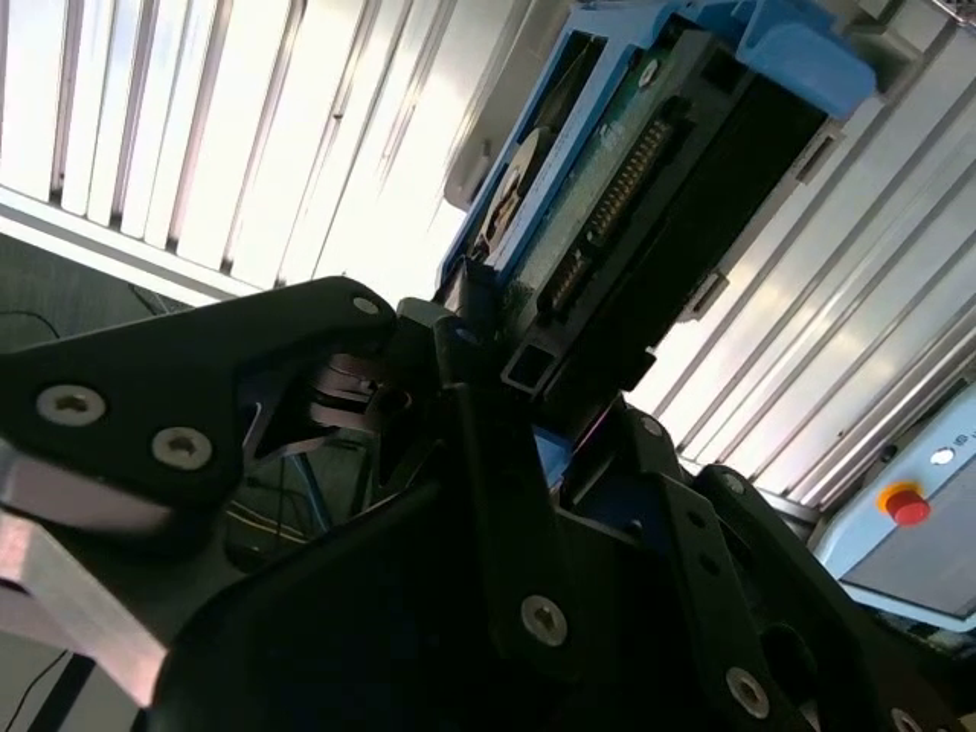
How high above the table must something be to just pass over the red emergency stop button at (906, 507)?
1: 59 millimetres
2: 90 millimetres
1
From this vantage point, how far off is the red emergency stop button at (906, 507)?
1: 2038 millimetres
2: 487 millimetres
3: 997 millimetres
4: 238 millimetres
2
